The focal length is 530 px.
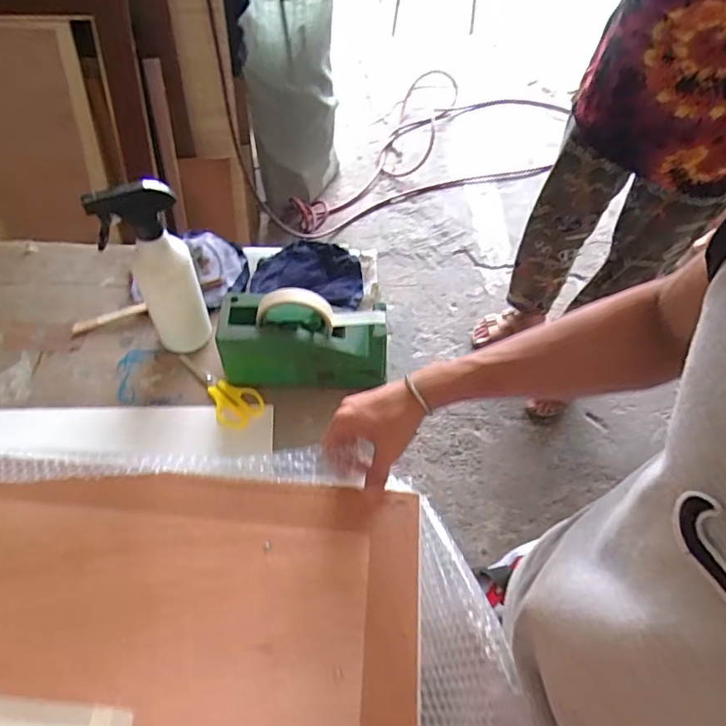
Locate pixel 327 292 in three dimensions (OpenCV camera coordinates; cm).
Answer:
(-5.3, -10.0, 76.5)

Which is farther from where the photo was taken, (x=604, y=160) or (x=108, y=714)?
(x=604, y=160)

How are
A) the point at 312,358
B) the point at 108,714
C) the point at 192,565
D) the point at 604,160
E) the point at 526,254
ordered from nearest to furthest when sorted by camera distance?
the point at 108,714 < the point at 192,565 < the point at 312,358 < the point at 604,160 < the point at 526,254

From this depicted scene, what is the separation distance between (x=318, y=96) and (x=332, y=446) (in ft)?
5.37

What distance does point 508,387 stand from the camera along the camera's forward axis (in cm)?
48.0

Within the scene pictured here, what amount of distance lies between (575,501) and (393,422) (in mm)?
1153

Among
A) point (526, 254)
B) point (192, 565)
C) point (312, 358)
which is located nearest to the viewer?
point (192, 565)

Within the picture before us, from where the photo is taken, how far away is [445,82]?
2533 mm

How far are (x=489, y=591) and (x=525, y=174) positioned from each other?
1.97m

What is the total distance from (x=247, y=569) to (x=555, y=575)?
29.1 cm

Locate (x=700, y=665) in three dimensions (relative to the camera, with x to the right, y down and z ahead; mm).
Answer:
(137, 124, 223)

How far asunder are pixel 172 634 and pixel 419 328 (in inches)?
55.91

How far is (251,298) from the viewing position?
0.64 meters

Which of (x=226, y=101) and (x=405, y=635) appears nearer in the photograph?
(x=405, y=635)

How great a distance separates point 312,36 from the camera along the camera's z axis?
1.72m

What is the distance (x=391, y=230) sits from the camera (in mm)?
2060

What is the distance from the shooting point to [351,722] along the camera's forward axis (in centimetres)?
44.1

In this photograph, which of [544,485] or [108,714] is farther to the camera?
[544,485]

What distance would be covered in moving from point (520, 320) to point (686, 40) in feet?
3.05

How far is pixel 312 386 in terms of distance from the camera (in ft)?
2.21

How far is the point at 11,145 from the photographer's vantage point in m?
1.57

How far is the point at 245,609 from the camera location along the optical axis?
48.6cm

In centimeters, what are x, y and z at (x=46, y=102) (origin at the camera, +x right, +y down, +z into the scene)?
(-86.5, -70.7, 142.4)
